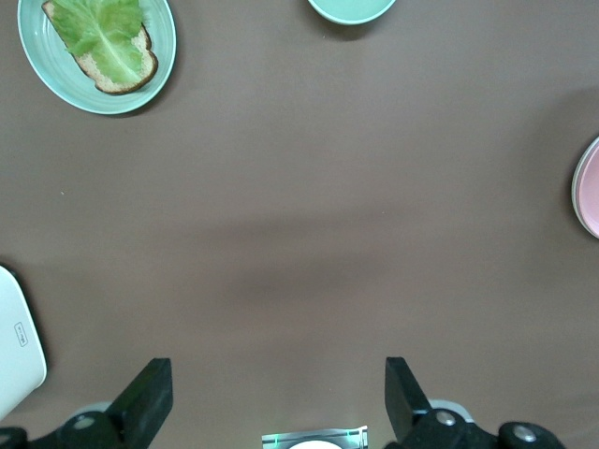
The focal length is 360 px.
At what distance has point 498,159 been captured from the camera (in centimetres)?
54.5

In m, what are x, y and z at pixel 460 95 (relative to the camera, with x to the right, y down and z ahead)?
(0.229, -0.192, 0.520)

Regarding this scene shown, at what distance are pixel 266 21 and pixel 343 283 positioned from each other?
40.2 cm

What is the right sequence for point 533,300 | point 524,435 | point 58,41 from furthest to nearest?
point 533,300, point 58,41, point 524,435

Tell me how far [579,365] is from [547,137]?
16.32 inches

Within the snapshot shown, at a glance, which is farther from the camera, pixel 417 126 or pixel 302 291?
pixel 302 291

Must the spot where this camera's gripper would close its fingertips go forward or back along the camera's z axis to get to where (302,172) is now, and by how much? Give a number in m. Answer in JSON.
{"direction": "forward", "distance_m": 0.377}

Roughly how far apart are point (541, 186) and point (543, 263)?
12.9 cm

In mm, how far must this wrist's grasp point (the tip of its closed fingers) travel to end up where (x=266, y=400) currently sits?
542

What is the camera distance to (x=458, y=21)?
49.5 cm

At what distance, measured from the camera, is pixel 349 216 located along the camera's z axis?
0.560 meters

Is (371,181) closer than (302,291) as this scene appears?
Yes

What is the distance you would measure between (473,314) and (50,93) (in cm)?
73.4

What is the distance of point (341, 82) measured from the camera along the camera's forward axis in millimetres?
512

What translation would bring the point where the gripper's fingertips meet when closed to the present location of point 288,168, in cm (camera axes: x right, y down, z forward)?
(-1.0, -15.1, 37.5)

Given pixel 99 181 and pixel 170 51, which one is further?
pixel 99 181

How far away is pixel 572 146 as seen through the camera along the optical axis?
542mm

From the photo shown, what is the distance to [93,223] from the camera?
1.818ft

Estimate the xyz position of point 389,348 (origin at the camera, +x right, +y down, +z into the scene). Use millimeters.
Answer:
(150, 206, 623)

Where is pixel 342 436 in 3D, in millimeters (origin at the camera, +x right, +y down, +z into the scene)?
(73, 385, 667)

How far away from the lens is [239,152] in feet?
1.746

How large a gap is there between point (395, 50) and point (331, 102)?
0.112 meters

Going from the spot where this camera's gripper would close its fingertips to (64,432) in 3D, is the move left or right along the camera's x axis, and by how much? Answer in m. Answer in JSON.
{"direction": "left", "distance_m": 0.056}

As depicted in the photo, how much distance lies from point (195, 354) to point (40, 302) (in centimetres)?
26.3

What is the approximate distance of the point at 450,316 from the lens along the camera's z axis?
0.610m

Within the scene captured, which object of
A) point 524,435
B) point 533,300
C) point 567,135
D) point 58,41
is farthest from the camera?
point 533,300

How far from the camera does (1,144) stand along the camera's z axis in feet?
1.710
